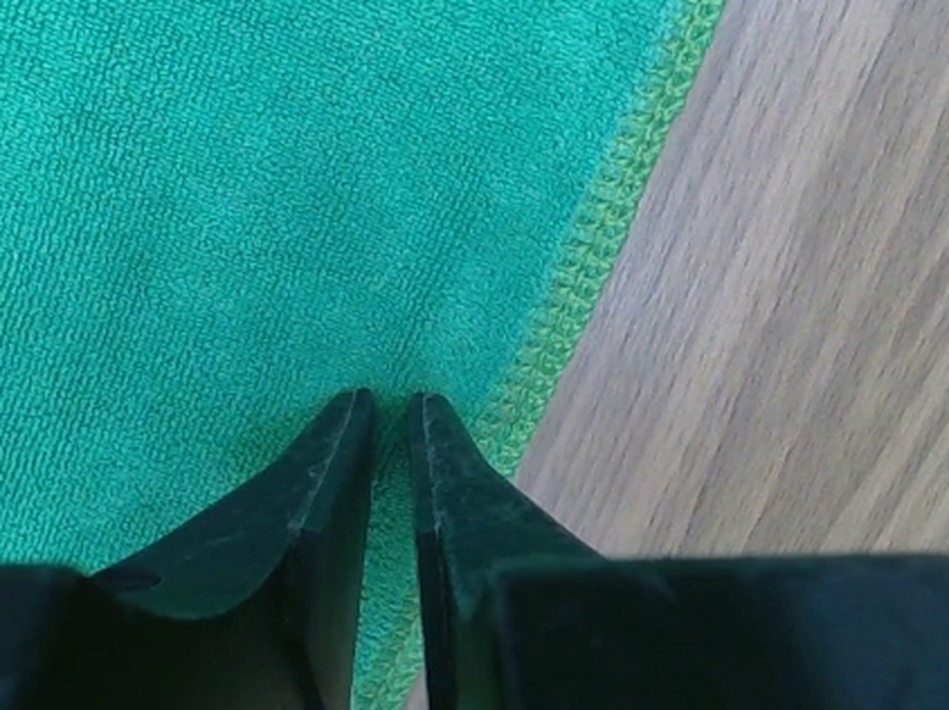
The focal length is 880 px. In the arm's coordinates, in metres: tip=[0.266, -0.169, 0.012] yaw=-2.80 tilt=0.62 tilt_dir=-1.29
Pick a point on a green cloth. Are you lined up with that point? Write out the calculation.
Green cloth: pixel (154, 106)
Spot straight below the gripper: (387, 405)
Offset right in the picture ≈ -0.034 m
Offset up in the picture ≈ 0.050 m
Picture right, in the arm's axes = (cos(yaw), sin(yaw)) = (cos(-2.80), sin(-2.80)) = (-0.942, -0.335)
Picture up, in the arm's axes = (-sin(yaw), cos(yaw)) = (0.335, -0.942)
Move = offset right × picture right + offset up × picture up = -0.034 × (-0.942, -0.335) + 0.050 × (0.335, -0.942) = (0.049, -0.036) m
New position = tip + move = (0.266, -0.169) + (0.049, -0.036) = (0.315, -0.205) m
Length of the move = √(0.049² + (-0.036)²) = 0.061 m
Lined up (within 0.02 m)? 0.061 ≥ 0.02, so no
